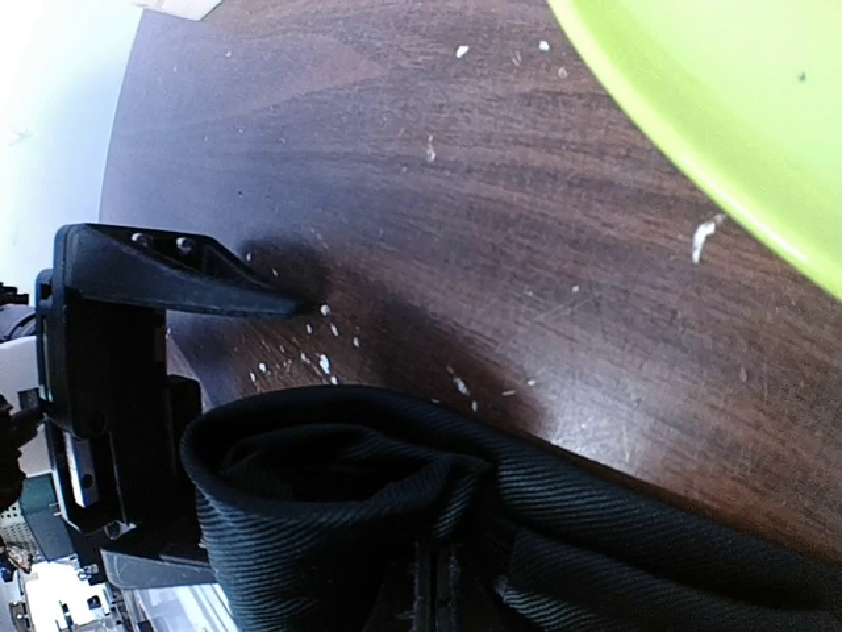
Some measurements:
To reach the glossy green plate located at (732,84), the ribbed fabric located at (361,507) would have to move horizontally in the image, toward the right.
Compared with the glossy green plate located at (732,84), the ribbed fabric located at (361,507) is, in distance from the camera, farther.
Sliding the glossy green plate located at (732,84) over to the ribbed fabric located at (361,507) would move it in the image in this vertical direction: down.
